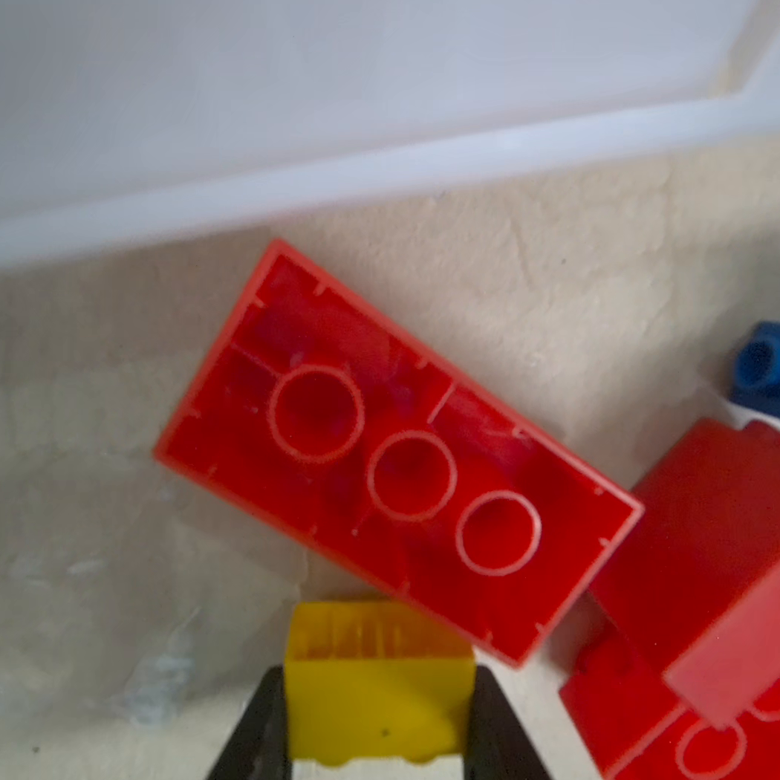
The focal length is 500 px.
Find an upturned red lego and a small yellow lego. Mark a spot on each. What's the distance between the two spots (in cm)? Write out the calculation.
Upturned red lego: at (395, 451), depth ≈ 7.8 cm
Small yellow lego: at (380, 691), depth ≈ 8.5 cm
Difference in the image plane ≈ 3.9 cm
Depth difference = 8.5 - 7.8 = 0.7 cm
Total distance = √(difference in the image plane² + depth difference²) = √(3.9² + 0.7²) = 4.0 cm
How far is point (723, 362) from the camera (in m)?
0.096
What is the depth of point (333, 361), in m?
0.070
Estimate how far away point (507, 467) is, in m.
0.081
